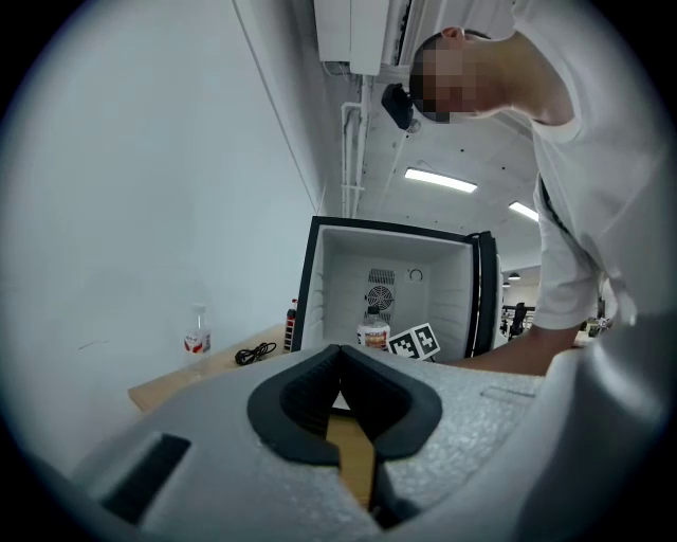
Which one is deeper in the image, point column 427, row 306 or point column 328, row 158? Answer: Point column 328, row 158 is the farther one.
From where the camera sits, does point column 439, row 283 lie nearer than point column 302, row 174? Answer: yes
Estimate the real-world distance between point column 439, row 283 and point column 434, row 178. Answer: Best guess: 2393 mm.
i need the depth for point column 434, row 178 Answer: Depth: 2016 mm.
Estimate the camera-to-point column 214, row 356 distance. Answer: Depth: 471 mm.
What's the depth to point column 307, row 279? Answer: Roughly 350 mm.
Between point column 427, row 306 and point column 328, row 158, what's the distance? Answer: Around 2875 mm, point to point.
